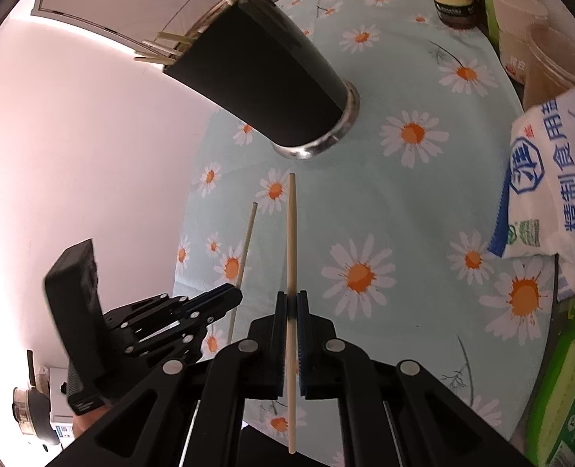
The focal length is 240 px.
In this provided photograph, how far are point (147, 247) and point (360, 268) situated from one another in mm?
1474

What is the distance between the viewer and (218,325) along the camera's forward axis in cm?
27.9

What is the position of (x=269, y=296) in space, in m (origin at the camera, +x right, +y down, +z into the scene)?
(-0.018, 0.064, 0.239)

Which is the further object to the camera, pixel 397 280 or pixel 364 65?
pixel 364 65

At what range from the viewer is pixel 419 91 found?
178mm

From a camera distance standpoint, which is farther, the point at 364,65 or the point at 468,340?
the point at 364,65

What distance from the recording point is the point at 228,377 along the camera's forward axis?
0.062 metres

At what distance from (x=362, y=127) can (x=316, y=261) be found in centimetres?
13.7

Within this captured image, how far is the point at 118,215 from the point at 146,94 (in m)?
0.795

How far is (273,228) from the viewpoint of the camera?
0.255 metres

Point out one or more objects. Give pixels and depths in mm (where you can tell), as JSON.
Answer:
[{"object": "blue-and-white salt bag", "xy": [555, 184]}, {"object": "black cup", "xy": [269, 70], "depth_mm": 152}, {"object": "green package", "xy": [567, 391]}]

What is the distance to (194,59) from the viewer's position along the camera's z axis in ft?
0.416

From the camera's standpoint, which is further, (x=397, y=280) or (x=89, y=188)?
(x=89, y=188)

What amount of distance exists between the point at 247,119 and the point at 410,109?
15.5 centimetres

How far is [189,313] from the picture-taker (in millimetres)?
180

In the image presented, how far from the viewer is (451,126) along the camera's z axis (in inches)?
6.14

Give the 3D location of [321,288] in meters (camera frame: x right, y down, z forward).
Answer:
(0.030, 0.048, 0.205)

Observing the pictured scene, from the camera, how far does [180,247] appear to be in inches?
14.81
